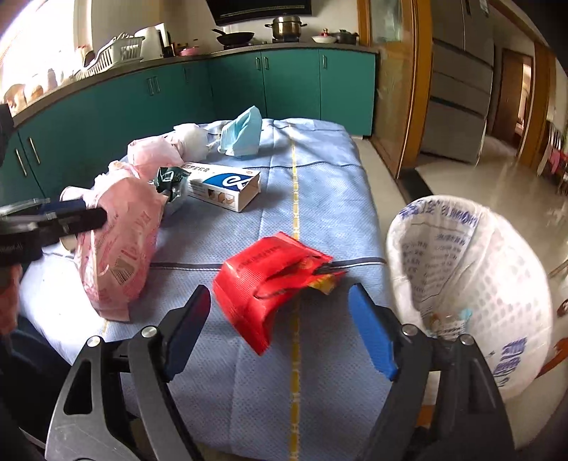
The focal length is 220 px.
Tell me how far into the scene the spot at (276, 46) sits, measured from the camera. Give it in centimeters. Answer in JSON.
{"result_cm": 117.6}
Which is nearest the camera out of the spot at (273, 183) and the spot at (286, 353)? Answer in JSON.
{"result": "spot at (286, 353)"}
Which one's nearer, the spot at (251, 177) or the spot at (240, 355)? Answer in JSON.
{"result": "spot at (240, 355)"}
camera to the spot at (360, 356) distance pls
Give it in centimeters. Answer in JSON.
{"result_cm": 11.8}
